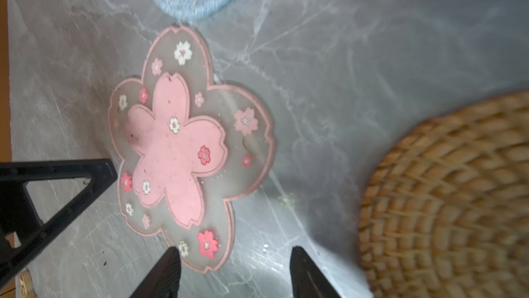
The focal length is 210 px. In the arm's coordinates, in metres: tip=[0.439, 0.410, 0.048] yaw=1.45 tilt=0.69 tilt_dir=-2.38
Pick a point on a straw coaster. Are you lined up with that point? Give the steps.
Straw coaster: at (460, 209)
Going straight down, the gripper lands at: (260, 229)
Error right in the image ≈ 0.078 m
Error up in the image ≈ 0.028 m
Image right, in the arm's axes = (cos(yaw), sin(yaw)) = (cos(1.45), sin(1.45)) = (0.121, 0.993)
Image up, in the arm's axes = (-sin(yaw), cos(yaw)) = (-0.993, 0.121)
Move = error right * image right + error up * image up = 0.078 * (0.121, 0.993) + 0.028 * (-0.993, 0.121) = (-0.018, 0.081) m
Goal = tip + move = (0.439, 0.410) + (-0.018, 0.081) = (0.421, 0.491) m
Distance to move = sqrt((-0.018)^2 + 0.081^2) = 0.083 m
Lined up (within 0.02 m)? 0.083 >= 0.02, so no
